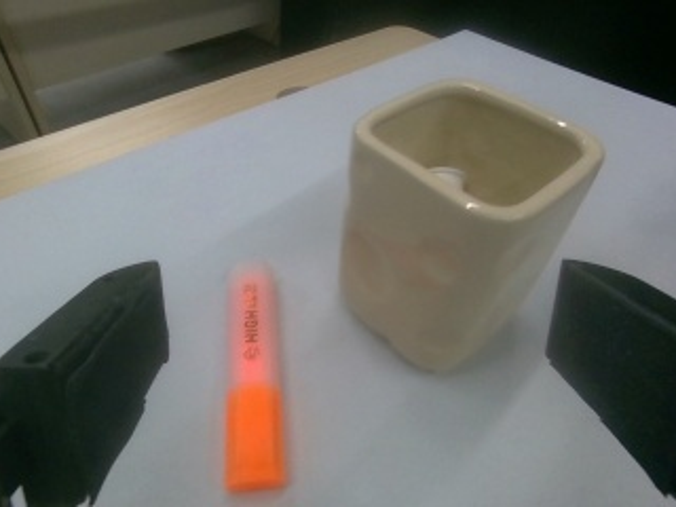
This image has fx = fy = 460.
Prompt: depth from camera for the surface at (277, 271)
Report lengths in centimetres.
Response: 27.0 centimetres

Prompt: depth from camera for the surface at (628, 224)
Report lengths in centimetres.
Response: 32.5 centimetres

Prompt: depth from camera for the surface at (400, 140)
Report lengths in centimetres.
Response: 21.2 centimetres

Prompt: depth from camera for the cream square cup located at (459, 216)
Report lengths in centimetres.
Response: 15.8 centimetres

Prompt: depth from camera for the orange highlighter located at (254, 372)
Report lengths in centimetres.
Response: 20.8 centimetres

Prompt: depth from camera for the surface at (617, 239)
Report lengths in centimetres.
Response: 31.3 centimetres

